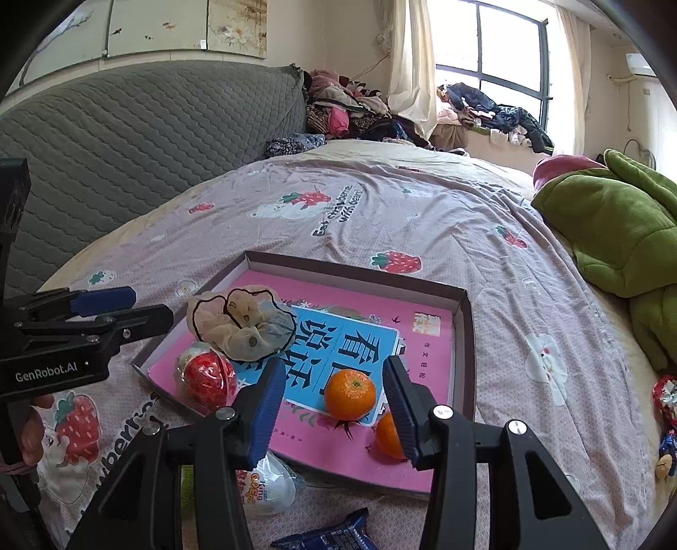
From this vantage point, how far off is the point at (502,332)? Use a full sentence. From the lens, the point at (502,332) is about 25.9 cm away.
Distance of the point at (227,397) from the lens? Use a full sentence. The point at (227,397) is at a depth of 17.9 cm.
Less than 48 cm between the lens and the point at (468,165)? Reply YES or NO. NO
